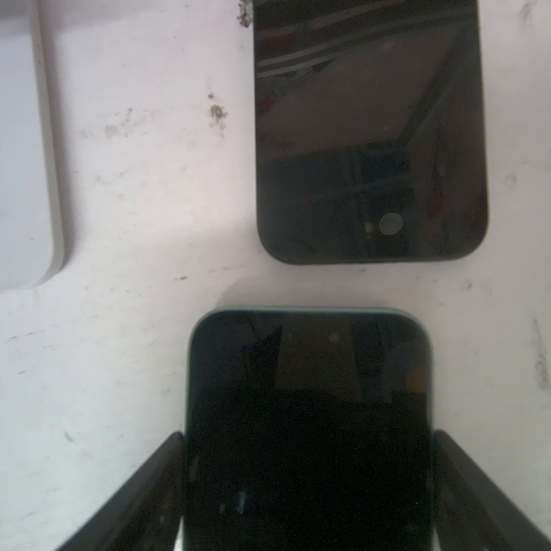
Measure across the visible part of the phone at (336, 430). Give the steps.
Actual span ≈ 7.1 cm
Edge pixels: (186, 430), (430, 430)
Apparent span = 430 - 186 = 244 px
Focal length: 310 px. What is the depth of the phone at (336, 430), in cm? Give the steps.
Distance = focal length * actual span / apparent span = 310 * 7.1 / 244 = 9.0 cm
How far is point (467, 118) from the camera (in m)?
0.096
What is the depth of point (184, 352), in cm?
10.1
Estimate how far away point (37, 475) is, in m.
0.099
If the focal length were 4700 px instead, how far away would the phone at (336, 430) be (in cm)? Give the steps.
Distance = focal length * actual span / apparent span = 4700 * 7.1 / 244 = 136.8 cm
